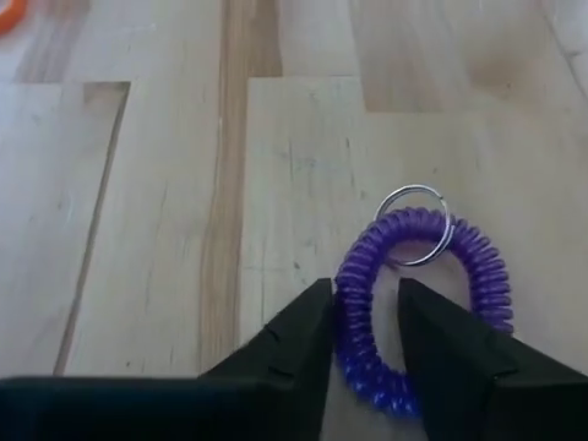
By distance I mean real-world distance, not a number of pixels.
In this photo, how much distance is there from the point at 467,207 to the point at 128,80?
12.1cm

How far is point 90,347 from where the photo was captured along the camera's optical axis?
0.330 ft

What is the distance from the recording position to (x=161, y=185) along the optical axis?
0.122 meters

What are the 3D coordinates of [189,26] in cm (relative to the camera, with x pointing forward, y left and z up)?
(15.6, 4.0, 7.4)

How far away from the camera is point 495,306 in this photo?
0.091 meters

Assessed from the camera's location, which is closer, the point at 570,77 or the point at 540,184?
the point at 540,184

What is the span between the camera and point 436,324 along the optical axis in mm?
75

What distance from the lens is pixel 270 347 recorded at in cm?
6.7

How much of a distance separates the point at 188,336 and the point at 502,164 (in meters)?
0.105

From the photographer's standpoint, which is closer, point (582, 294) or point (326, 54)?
point (582, 294)

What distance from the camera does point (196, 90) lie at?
0.140m

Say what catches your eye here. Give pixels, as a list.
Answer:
- purple coil ring [490, 284]

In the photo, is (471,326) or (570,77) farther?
(570,77)

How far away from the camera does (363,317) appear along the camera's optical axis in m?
0.092

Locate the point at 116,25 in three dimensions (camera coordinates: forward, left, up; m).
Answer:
(0.157, 0.067, 0.074)

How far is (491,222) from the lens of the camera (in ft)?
0.365

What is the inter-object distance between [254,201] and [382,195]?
0.038m

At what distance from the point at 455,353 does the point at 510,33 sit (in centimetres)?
14.1
